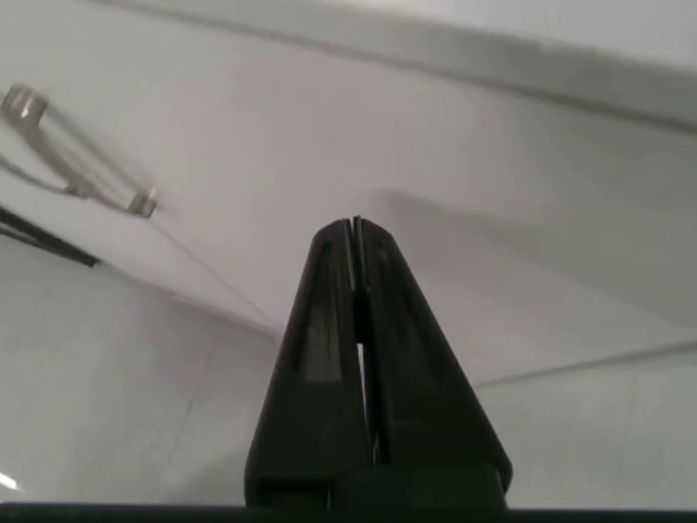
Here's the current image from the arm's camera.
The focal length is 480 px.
### Give me the depth of point column 201, row 321. Roughly is fine. Spell it out.
nine hundred seventeen millimetres

### Give the depth of point column 671, row 493 relative to the camera. Roughly is fine. Spell it out.
seven hundred eighty-four millimetres

### Determine whether point column 182, row 315 is positioned at a distance of less than 1500 millimetres from the camera.
yep

### Could you estimate how far point column 230, row 336 is from the camera? Roughly is fine. Spell it out.
nine hundred three millimetres

### If I drew a straight line from point column 671, row 493 to point column 230, row 336, how long would it be? Roughly is fine. Spell it out.
seven hundred eighty-two millimetres

